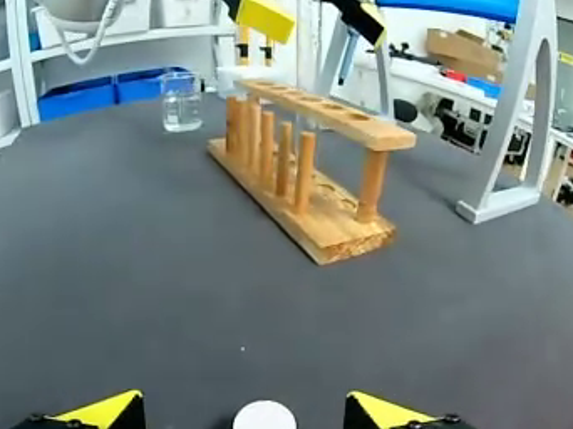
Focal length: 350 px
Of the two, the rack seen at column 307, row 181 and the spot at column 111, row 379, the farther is the rack seen at column 307, row 181.
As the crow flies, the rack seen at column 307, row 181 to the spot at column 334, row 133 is 29cm.
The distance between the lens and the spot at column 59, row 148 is 45cm.
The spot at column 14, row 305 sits 17cm from the camera.
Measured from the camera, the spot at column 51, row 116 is 148cm away.
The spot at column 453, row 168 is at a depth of 43cm.
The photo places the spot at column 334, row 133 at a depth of 51cm.
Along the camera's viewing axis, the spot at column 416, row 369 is 16cm out.
